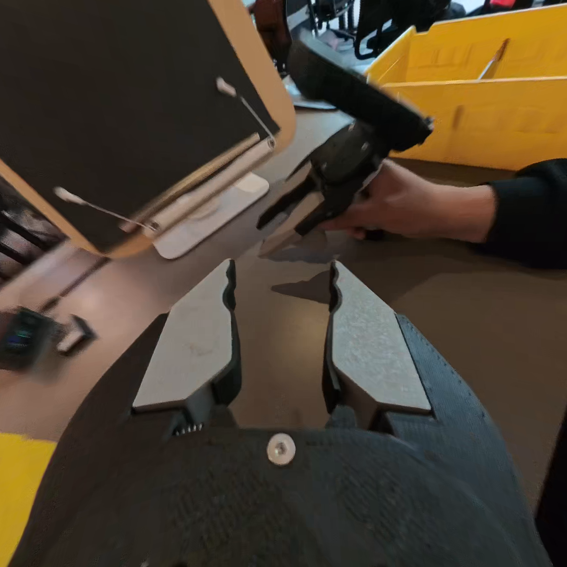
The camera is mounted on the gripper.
[request] Report the depth value at point [0, 179].
[reply] 116.1 centimeters
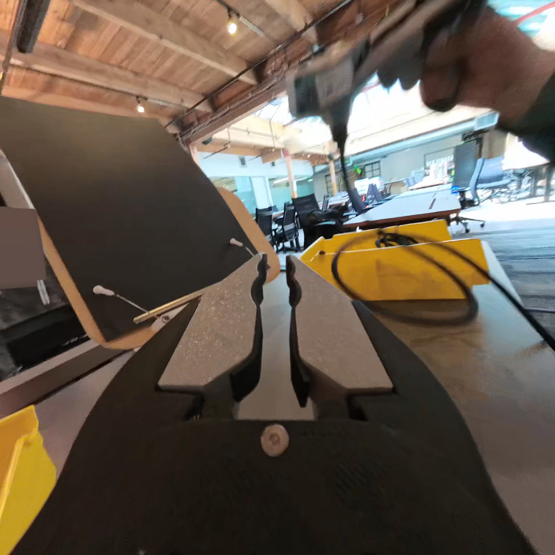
[request] Report the depth value at point [71, 290].
[reply] 28.3 centimeters
